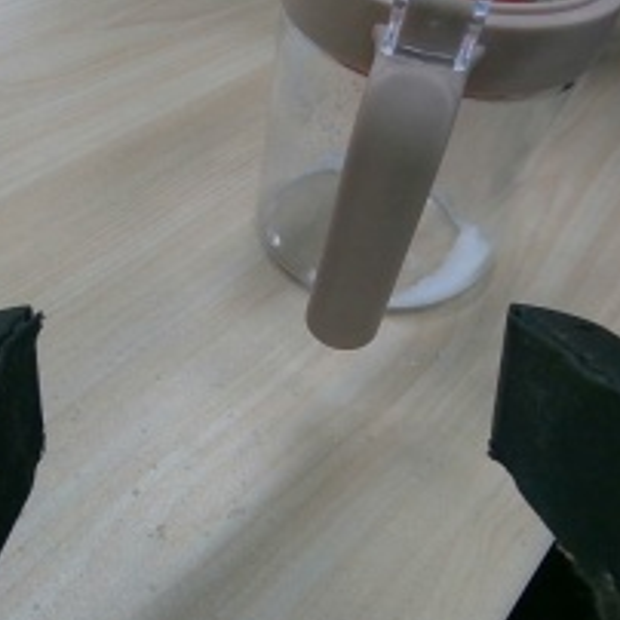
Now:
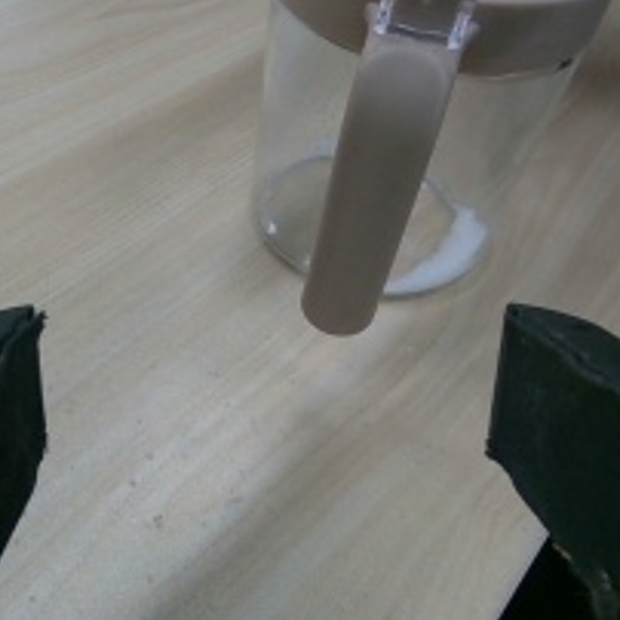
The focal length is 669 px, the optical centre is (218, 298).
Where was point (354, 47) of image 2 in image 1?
[362, 68]
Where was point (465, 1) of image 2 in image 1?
[471, 25]
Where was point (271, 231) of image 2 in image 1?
[276, 244]
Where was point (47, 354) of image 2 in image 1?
[49, 360]
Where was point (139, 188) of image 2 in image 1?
[146, 199]
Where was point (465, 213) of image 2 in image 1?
[468, 229]
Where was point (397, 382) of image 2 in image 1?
[399, 395]
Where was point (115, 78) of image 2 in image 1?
[123, 89]
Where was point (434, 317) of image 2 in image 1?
[436, 332]
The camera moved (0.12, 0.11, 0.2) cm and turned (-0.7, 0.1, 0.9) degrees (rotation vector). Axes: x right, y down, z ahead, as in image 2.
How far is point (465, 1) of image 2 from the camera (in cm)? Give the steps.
Match in image 1: (471, 25)
Lens distortion: small
Corrected for the turn = (471, 25) rotated by (0.7, -0.1, -0.9) degrees = (467, 12)
Disparity in y = 12 - 1 = 11 px
Pixels from centre = 12 - 298 = -286 px
Depth = (focal length · move down - pixels from centre · move ahead) / disparity = (669 · 0.11 - (-286) · 0.2) / 11 = (73.59 - (-57.2)) / 11 = 130.79 / 11 = 11.9 cm
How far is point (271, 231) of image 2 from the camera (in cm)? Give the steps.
Match in image 1: (276, 244)
Lens distortion: small
Corrected for the turn = (276, 244) rotated by (0.7, -0.1, -0.9) degrees = (274, 235)
Disparity in y = 235 - 231 = 4 px, too small to triangulate
Depth ≈ 20.3 cm
